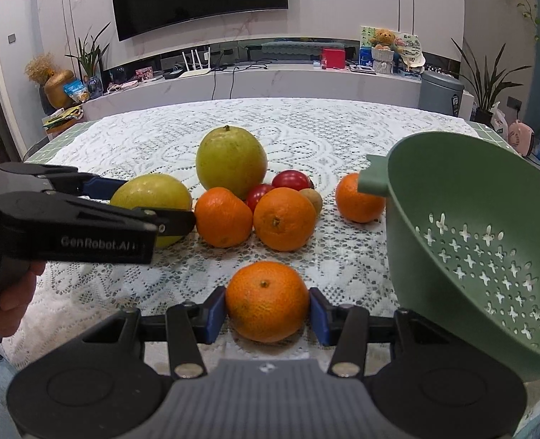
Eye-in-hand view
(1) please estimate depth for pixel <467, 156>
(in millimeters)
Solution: 177 millimeters
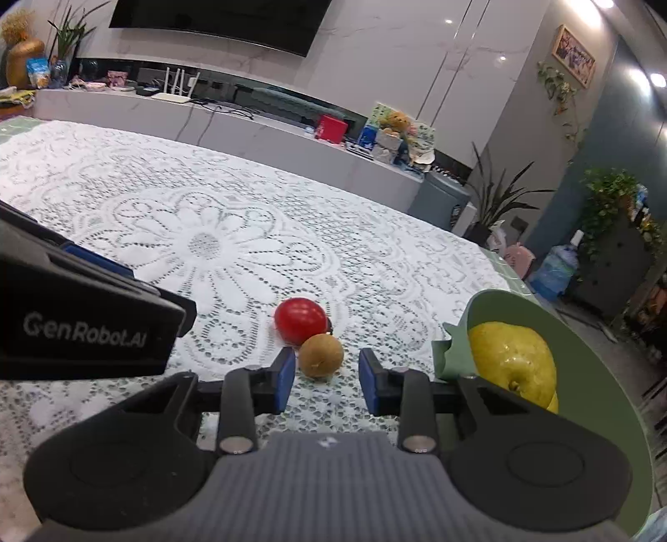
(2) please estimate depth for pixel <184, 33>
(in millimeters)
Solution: 1159 millimeters
